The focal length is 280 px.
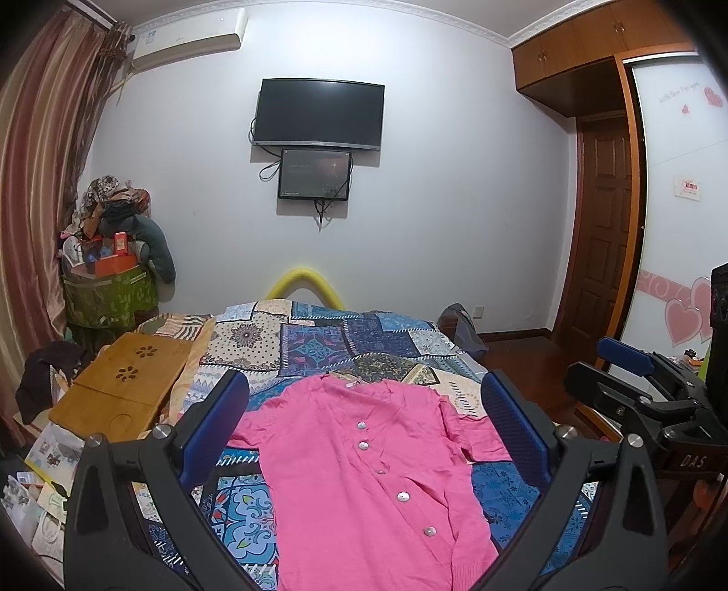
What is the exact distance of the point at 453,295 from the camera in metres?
1.936

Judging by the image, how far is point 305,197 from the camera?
4.858ft

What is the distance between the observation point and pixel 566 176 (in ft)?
5.994

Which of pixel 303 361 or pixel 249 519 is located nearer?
pixel 249 519

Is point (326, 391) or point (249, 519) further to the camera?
point (326, 391)

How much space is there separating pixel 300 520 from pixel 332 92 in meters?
1.790

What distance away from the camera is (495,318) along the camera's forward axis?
2.086m

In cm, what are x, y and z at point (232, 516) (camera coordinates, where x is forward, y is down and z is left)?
(23.2, 27.4, 16.4)

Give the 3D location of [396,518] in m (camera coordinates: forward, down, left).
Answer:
(0.251, 0.266, -0.036)

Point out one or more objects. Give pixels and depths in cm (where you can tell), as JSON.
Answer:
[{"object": "small pink buttoned shirt", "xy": [364, 473], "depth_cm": 32.4}, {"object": "patchwork bedspread", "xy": [328, 346], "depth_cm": 83.2}, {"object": "wooden lap tray", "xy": [123, 387]}]

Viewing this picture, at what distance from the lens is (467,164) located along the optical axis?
165.8 cm

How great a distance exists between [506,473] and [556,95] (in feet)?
7.872

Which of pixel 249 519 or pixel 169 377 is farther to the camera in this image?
pixel 169 377

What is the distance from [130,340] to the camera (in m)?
0.717

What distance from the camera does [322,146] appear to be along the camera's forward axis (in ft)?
4.677

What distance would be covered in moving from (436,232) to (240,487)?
1742mm

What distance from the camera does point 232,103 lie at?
127.2cm

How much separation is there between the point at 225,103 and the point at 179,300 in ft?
4.282
